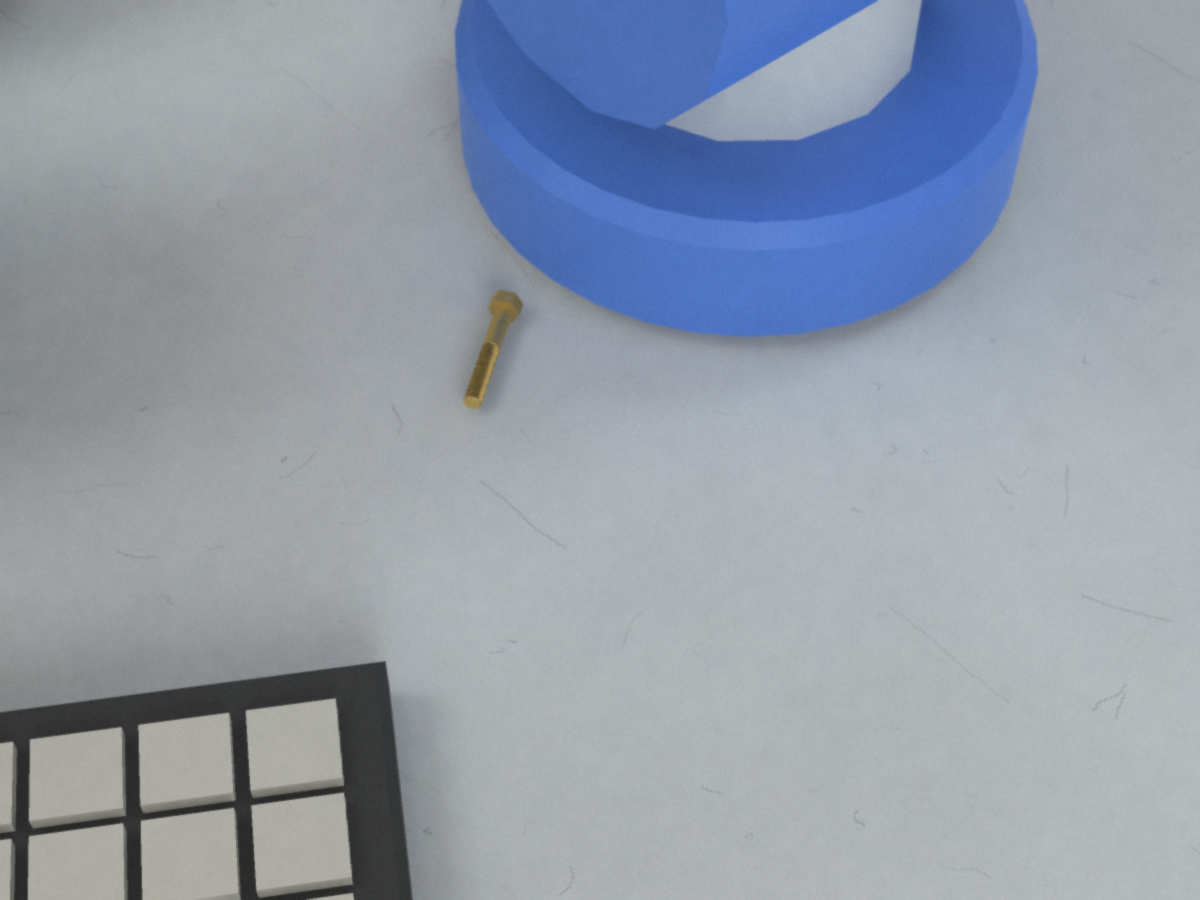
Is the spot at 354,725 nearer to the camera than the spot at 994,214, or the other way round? the spot at 354,725
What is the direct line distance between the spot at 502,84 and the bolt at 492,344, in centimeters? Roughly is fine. ~6 centimetres
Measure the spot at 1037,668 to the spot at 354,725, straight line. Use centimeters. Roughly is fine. ~13 centimetres
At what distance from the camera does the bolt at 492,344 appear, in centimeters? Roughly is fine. ~43 centimetres
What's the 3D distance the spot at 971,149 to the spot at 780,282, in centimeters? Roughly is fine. ~5 centimetres
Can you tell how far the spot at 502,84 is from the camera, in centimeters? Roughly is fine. ~43 centimetres
